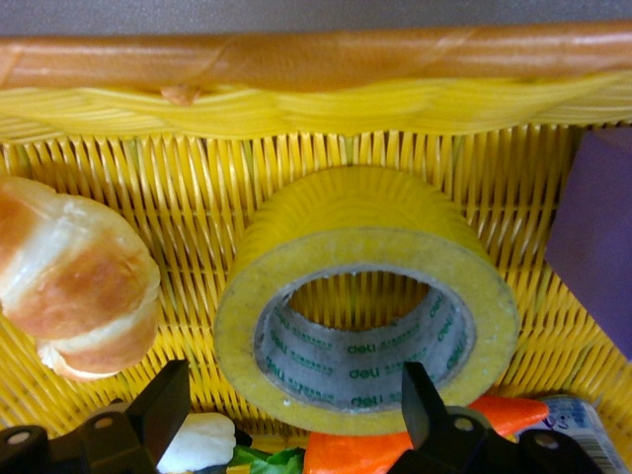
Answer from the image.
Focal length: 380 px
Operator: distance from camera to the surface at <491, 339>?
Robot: 139mm
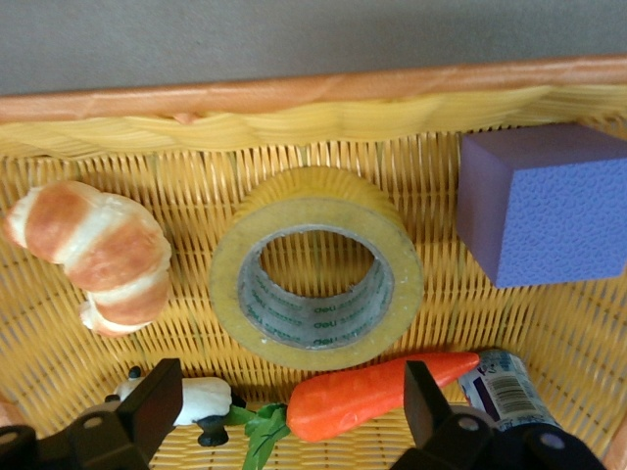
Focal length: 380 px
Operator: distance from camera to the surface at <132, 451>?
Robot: 86mm
